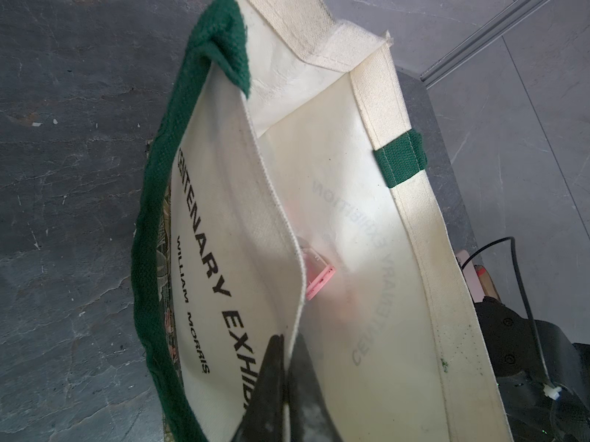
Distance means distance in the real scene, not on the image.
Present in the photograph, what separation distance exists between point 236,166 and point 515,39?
0.845m

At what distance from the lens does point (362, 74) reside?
0.172m

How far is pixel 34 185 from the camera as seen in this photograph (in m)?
0.219

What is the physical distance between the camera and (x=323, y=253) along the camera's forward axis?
0.272 metres

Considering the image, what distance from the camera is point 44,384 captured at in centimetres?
19.8

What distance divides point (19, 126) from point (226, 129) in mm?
278

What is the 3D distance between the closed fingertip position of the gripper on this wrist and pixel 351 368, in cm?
16.1

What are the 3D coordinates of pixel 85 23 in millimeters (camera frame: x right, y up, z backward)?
(-243, 215, -271)

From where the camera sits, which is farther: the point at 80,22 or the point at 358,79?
the point at 80,22

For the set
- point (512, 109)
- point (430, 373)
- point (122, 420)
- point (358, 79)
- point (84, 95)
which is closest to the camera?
point (358, 79)

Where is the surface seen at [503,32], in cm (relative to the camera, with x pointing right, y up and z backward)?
(51.0, 43.3, -60.9)

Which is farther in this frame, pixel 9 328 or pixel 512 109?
pixel 512 109

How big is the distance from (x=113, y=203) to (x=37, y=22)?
0.653ft

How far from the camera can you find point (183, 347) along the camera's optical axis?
0.150m

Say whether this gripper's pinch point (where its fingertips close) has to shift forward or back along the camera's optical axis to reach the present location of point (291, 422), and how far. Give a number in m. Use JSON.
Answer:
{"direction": "back", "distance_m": 0.034}

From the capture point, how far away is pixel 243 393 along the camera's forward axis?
4.27 inches

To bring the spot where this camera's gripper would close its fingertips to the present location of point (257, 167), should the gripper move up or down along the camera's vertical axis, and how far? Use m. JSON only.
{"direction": "up", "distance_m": 0.064}

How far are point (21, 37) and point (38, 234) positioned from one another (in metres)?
0.194

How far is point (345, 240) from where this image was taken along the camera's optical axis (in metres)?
0.255

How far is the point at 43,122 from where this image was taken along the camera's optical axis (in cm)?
23.2

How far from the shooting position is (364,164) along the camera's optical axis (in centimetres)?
21.5

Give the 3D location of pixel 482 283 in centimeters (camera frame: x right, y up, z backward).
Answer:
(43.0, -13.3, -58.6)

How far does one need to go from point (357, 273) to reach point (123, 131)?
0.293 metres

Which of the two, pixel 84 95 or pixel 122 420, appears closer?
pixel 122 420

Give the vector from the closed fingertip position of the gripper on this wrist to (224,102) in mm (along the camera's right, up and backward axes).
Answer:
(-21, 86, 13)

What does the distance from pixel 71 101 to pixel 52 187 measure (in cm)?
9.1

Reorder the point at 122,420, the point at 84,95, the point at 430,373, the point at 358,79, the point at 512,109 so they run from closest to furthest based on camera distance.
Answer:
the point at 358,79 → the point at 430,373 → the point at 122,420 → the point at 84,95 → the point at 512,109
